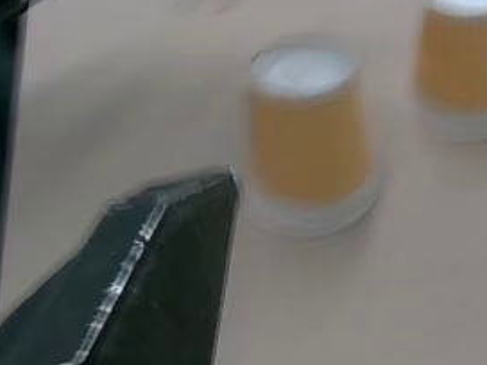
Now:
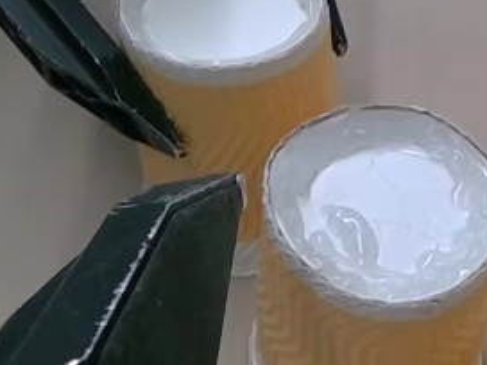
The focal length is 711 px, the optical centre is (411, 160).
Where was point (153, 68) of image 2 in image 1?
moved
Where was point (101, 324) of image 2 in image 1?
on the gripper
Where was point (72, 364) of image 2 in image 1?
on the gripper
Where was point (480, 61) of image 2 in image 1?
out of view
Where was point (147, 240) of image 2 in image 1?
on the gripper
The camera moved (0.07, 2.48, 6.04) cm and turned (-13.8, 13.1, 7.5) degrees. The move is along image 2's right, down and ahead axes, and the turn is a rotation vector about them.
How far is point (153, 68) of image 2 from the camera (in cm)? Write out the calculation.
Match in image 1: it moved, so can't triangulate
Estimated depth: about 17.9 cm
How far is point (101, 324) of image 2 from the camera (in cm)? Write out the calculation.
Match in image 1: it moves with the camera, so can't triangulate
Estimated depth: about 6.1 cm
